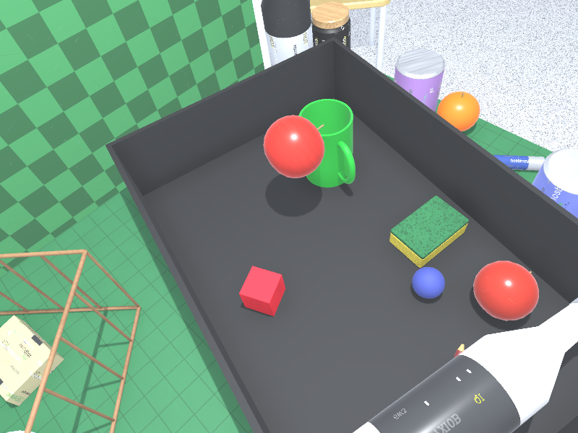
Q1. the depth at point (389, 154) (mm)? Tell me briefly.
A1. It's about 705 millimeters away.

Q2. What's the length of the vector from point (431, 144) to the ball near (428, 282) (mm)? Tell me briefly.
A2. I get 205 millimeters.

Q3. The box near (22, 360) to the sponge near (428, 231), how far (mm)? Tell me briefly.
A3. My estimate is 546 millimeters.

